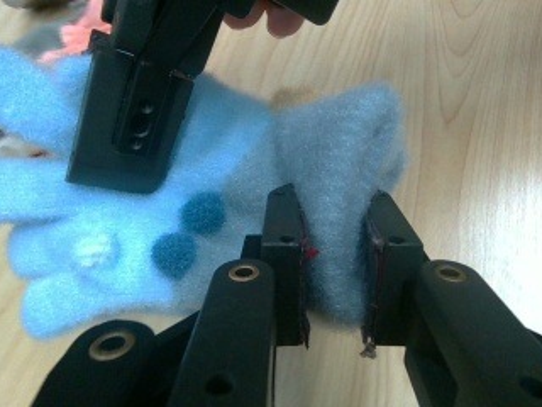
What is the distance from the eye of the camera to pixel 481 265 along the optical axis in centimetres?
15.6

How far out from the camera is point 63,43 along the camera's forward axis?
239 mm

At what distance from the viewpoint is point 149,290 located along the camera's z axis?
114 mm

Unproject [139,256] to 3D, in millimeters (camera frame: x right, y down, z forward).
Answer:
(-40, 16, 114)

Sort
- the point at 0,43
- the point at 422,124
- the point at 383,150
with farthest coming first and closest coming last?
the point at 0,43, the point at 422,124, the point at 383,150

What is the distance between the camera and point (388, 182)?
10.6 centimetres

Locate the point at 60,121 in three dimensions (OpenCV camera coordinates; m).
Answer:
(-0.057, -0.022, 0.102)

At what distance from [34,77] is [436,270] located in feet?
0.357

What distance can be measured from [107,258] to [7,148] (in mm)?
181

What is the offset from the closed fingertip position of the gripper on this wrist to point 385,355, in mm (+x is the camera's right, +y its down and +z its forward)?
(33, 57, 41)

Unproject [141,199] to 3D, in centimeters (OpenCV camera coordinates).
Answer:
(-3.9, -0.1, 11.5)

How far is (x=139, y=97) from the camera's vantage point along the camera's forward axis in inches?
3.52

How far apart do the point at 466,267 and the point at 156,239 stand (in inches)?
3.39

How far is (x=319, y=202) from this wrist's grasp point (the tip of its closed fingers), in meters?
0.029

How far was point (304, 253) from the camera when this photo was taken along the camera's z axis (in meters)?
0.079

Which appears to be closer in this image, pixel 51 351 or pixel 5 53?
pixel 5 53

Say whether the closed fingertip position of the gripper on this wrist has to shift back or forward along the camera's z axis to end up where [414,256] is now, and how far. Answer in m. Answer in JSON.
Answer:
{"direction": "back", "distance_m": 0.040}

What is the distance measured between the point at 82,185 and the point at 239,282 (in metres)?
0.069

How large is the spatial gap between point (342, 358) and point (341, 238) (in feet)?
0.317

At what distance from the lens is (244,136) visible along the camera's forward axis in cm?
10.5

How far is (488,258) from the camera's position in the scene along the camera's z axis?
15.6cm

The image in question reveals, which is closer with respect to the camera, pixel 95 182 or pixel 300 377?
pixel 95 182

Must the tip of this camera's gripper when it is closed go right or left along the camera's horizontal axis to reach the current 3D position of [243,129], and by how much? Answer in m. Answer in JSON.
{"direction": "left", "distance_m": 0.024}

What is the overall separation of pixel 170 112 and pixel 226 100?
0.019 m

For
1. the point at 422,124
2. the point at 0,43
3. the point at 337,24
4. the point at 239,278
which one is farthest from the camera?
the point at 0,43

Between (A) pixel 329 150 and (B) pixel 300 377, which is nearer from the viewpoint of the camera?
(A) pixel 329 150

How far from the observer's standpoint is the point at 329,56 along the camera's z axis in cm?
22.7
